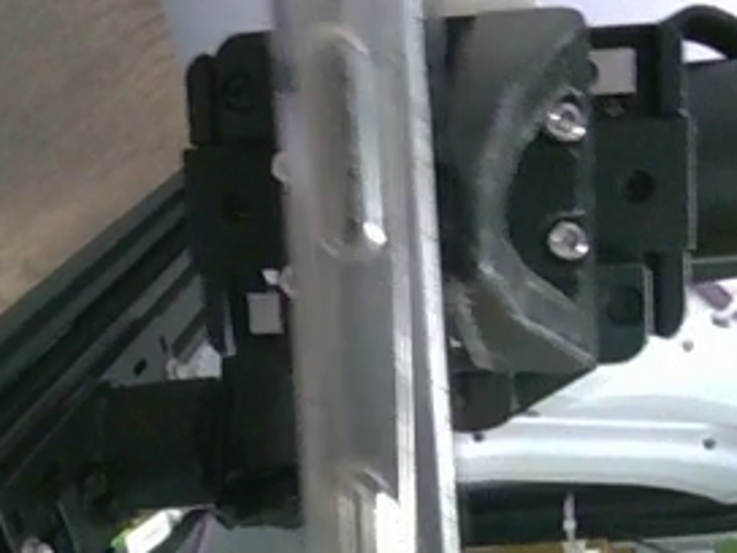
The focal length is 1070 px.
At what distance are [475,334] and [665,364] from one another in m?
0.26

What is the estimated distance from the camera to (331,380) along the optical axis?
99 millimetres

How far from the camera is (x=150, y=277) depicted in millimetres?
626

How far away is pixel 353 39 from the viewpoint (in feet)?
0.30

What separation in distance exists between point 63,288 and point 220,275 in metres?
0.32

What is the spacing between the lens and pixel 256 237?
0.738ft

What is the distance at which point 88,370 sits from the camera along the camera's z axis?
527 mm

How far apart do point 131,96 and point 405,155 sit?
1.876ft

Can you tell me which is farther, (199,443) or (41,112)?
(41,112)

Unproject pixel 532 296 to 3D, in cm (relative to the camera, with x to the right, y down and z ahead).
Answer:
(2.5, 0.3, 16.5)

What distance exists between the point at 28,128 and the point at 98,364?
12.1 cm

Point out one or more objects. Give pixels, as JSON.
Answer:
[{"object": "clear case", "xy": [364, 353]}]

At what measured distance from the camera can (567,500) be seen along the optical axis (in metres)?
0.82

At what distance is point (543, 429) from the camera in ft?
1.54

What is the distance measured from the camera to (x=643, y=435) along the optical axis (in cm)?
46.8

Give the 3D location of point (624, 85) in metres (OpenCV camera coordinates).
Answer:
(0.052, -0.038, 0.217)

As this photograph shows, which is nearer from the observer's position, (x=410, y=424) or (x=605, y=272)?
(x=410, y=424)

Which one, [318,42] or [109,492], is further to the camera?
[109,492]
